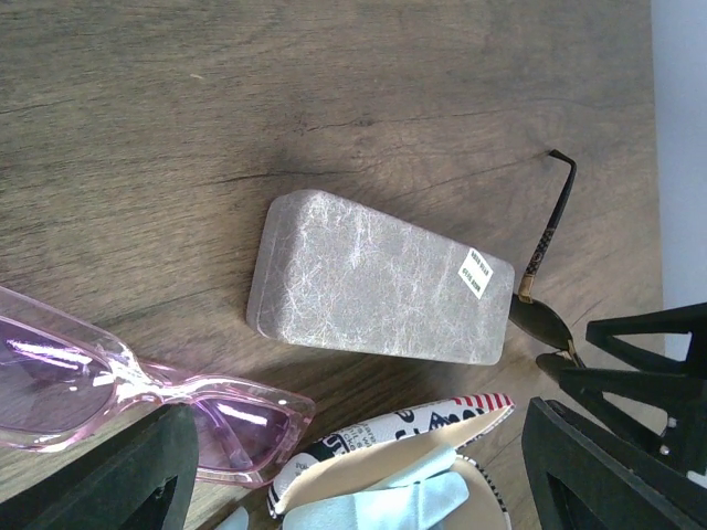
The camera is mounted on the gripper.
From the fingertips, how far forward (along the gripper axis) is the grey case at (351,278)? 10.1 centimeters.
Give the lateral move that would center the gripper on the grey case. Left by 0.3 centimeters.
